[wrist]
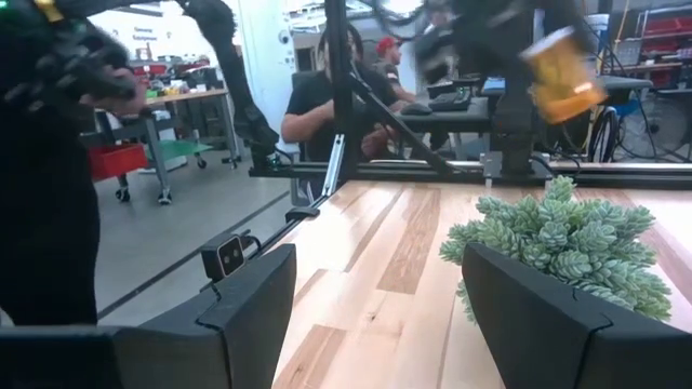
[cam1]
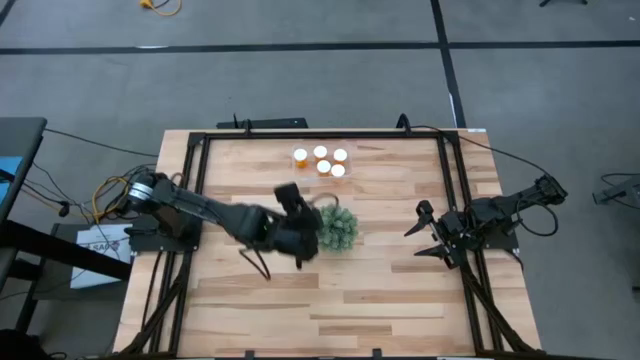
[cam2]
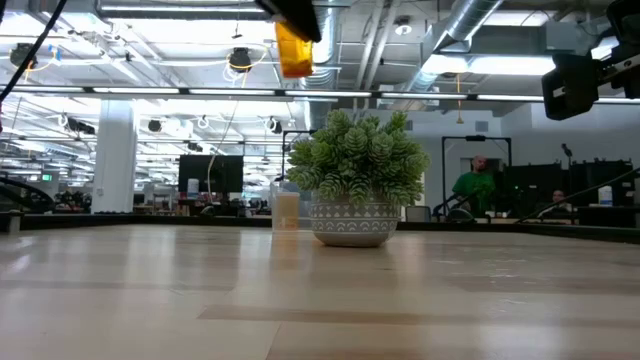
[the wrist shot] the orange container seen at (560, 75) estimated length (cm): 6.7
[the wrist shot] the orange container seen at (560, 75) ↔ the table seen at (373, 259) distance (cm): 30.5
